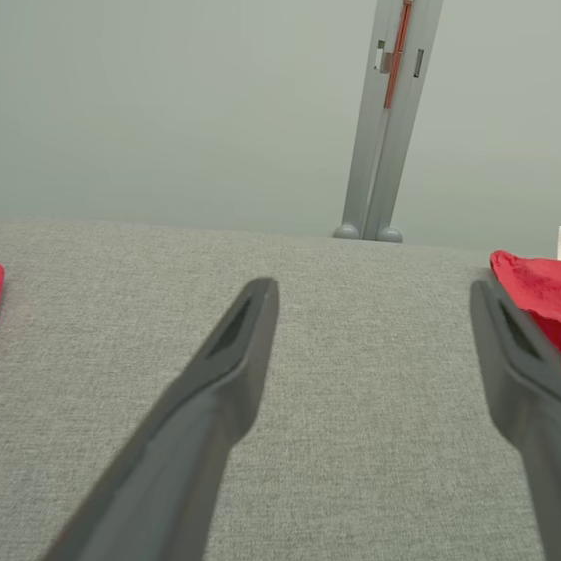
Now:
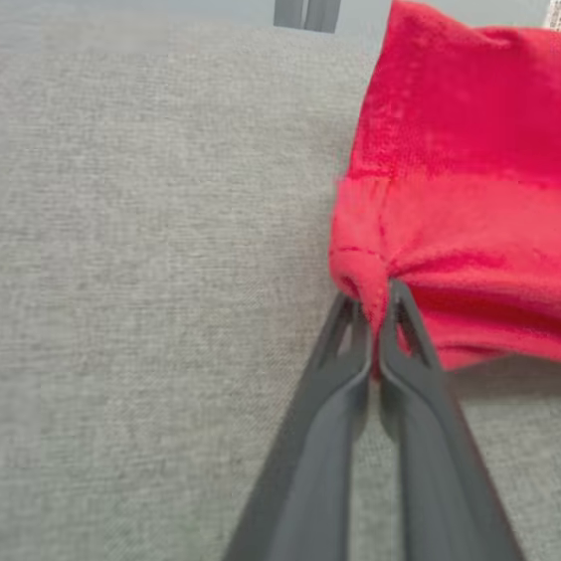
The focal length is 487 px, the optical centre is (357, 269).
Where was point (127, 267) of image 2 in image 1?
[281, 419]
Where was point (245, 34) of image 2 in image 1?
[335, 253]
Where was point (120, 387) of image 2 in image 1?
[285, 490]
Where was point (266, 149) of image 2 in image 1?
[355, 341]
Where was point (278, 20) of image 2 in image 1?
[345, 216]
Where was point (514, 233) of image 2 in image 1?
hidden
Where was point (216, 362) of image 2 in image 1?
[336, 478]
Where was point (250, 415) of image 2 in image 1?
[357, 510]
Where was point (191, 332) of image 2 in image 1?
[321, 460]
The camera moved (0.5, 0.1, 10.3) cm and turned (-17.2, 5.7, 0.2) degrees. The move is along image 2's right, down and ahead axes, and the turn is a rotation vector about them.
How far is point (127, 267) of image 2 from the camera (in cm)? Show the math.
Same point in image 1: (281, 419)
Lens distortion: small
Without the rotation = (281, 419) rotated by (17.2, -5.7, -0.2) degrees = (235, 270)
Disparity in x = 235 - 127 = 108 px
Pixels from centre = 235 - 357 = -122 px
Depth = (focal length * move right - pixels from centre * move ahead) / disparity = (487 * 0.5 - (-122) * 10.3) / 108 = (243.5 - (-1256.6)) / 108 = 1500.1 / 108 = 13.9 cm
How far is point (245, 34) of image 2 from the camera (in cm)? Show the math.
Same point in image 1: (335, 253)
Lens distortion: small
Without the rotation = (335, 253) rotated by (17.2, -5.7, -0.2) degrees = (283, 100)
Disparity in y = 100 - 34 = 66 px
Pixels from centre = 100 - 269 = -169 px
Depth = (focal length * move down - pixels from centre * move ahead) / disparity = (487 * 0.1 - (-169) * 10.3) / 66 = (48.7 - (-1740.7)) / 66 = 1789.4 / 66 = 27.1 cm
